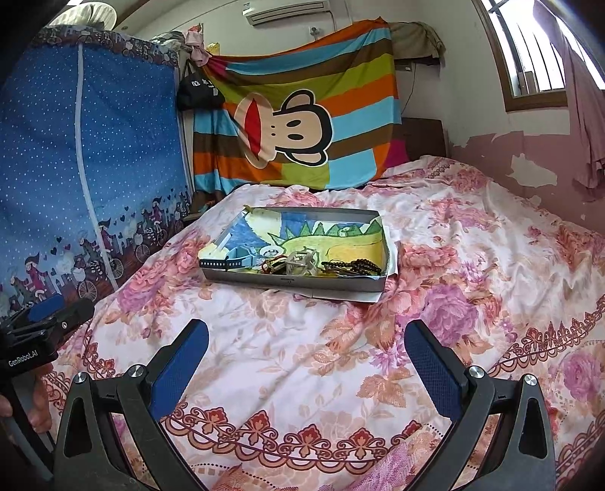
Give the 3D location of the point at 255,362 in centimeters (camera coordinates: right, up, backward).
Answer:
(-5.8, -12.7, -25.0)

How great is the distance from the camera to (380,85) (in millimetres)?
1292

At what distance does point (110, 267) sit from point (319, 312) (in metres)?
0.945

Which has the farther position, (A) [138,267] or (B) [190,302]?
(A) [138,267]

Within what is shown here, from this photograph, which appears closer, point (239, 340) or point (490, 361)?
point (490, 361)

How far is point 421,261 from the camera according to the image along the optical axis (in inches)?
15.56

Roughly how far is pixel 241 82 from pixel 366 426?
6.369 feet

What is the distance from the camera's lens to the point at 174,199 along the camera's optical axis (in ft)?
3.931

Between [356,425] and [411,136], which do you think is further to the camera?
[411,136]

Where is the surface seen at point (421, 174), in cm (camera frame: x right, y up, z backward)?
(74.7, 51.0, -127.5)

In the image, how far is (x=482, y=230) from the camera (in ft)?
1.779

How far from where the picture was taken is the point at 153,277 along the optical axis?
1.564 ft

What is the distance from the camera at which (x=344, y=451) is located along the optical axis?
15.0cm

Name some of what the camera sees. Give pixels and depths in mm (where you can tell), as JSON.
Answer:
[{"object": "dark beaded bracelet", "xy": [363, 265]}, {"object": "blue dotted fabric wardrobe", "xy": [91, 159]}, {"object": "shallow grey tray", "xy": [287, 280], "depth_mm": 393}, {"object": "red-corded bracelet", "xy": [273, 264]}, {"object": "striped monkey blanket", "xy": [299, 113], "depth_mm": 1491}, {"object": "dark watch", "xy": [223, 261], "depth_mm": 397}]

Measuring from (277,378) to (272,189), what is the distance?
85.0 cm

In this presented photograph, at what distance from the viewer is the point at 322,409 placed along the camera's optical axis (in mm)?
183

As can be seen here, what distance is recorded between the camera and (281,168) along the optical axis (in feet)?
4.443

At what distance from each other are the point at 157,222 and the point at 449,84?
7.596ft
